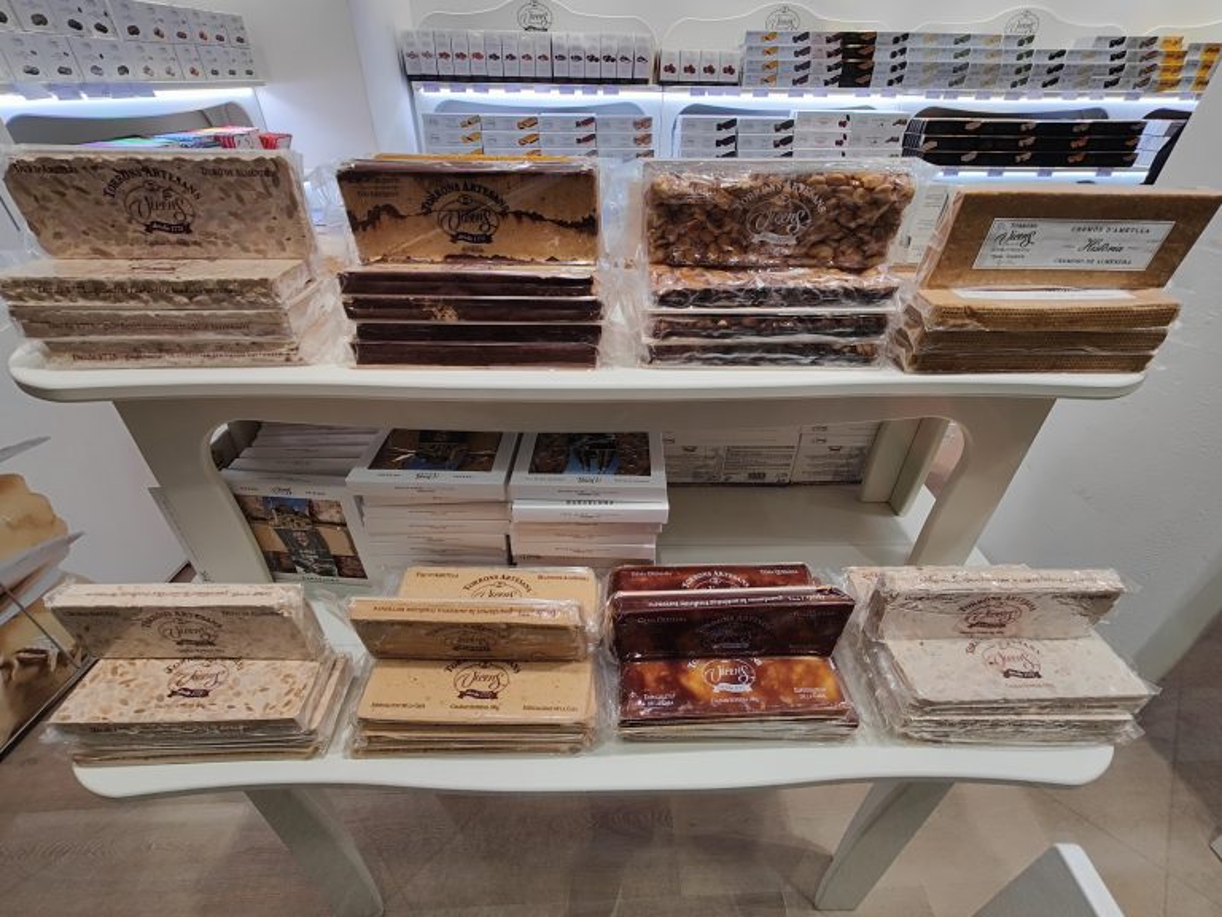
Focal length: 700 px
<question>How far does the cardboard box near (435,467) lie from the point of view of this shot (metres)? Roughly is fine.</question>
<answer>It's about 0.78 m away.</answer>
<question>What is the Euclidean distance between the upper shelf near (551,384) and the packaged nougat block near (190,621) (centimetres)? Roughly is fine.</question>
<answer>Best guess: 43 cm.</answer>
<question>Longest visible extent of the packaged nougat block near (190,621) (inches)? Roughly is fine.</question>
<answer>Probably 11 in.</answer>
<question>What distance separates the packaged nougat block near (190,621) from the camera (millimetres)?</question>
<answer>It's 685 mm away.</answer>
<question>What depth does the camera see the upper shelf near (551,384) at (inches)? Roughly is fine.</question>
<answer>Estimated at 25 in.</answer>
